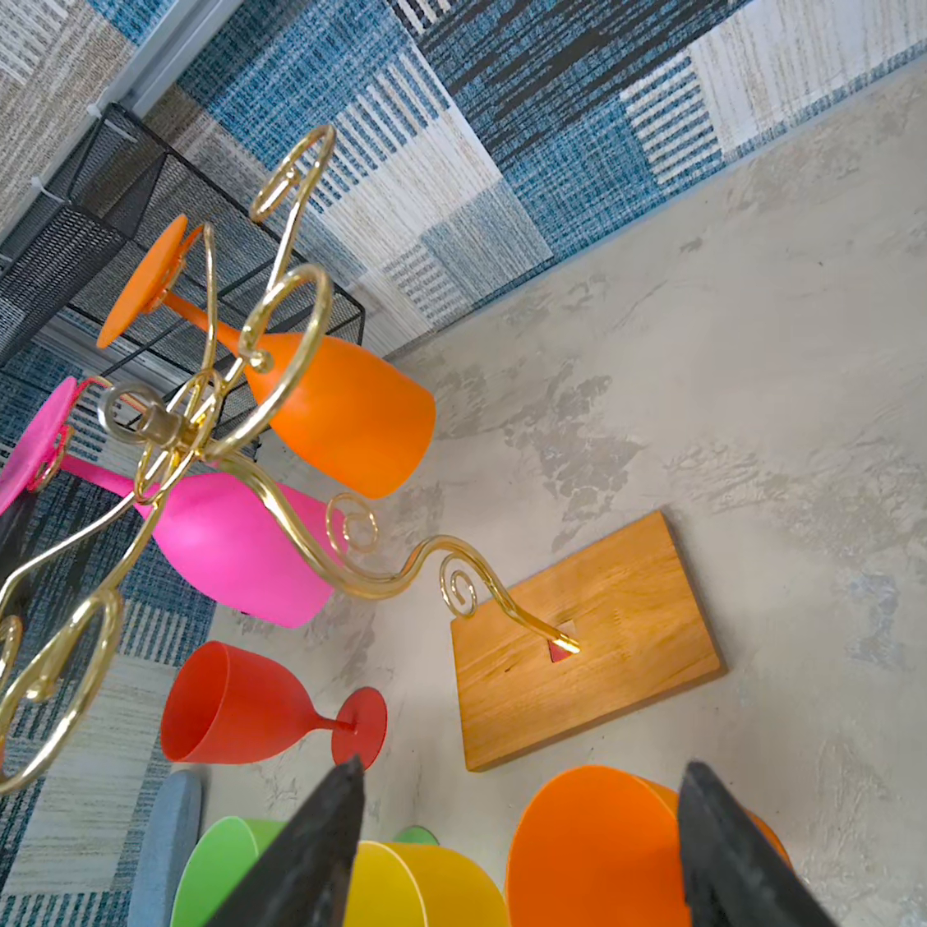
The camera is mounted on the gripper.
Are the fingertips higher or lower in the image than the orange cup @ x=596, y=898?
higher
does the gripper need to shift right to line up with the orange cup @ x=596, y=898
yes
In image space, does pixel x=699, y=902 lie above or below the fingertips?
below
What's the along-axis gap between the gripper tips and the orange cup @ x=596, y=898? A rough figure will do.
3 in
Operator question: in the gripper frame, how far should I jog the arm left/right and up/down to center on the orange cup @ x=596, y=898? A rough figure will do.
right: 1 in, then down: 7 in
